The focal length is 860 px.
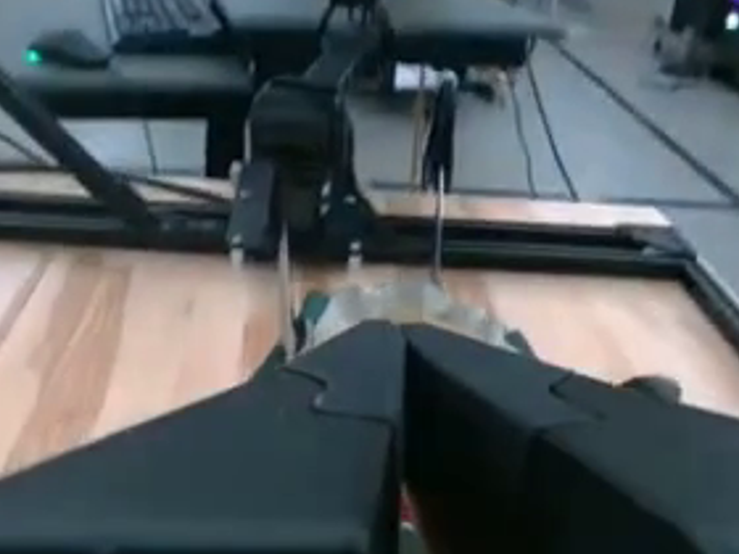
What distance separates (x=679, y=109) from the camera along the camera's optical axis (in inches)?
179.00

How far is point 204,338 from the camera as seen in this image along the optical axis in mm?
667

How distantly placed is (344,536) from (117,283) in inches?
28.35

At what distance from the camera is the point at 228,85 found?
107.7 cm

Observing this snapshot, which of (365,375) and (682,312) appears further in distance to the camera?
(682,312)

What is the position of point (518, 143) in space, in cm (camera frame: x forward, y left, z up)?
(377.6, -64.7, 58.7)

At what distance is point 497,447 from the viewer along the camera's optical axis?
7.3cm

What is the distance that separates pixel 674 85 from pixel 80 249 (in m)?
4.794

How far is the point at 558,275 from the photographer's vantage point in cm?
82.0

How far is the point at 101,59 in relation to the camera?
42.45 inches

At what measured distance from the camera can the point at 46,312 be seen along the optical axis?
0.673m

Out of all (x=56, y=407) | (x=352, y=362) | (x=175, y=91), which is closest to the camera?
(x=352, y=362)

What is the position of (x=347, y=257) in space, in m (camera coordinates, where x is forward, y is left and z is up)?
(0.792, 0.022, 0.019)

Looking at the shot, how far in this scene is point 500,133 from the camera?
3.906m

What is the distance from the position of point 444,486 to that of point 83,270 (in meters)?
0.704

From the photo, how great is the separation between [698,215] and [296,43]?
256.4 centimetres

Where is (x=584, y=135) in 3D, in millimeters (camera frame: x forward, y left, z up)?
(4034, -996, 662)

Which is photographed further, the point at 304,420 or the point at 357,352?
the point at 357,352

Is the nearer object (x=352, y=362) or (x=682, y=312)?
(x=352, y=362)

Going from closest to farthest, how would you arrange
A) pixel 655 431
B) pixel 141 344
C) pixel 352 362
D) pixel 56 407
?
pixel 655 431, pixel 352 362, pixel 56 407, pixel 141 344

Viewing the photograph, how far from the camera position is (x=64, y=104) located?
1.057 m

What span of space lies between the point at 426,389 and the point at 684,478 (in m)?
0.035

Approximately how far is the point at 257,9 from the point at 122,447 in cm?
117.9
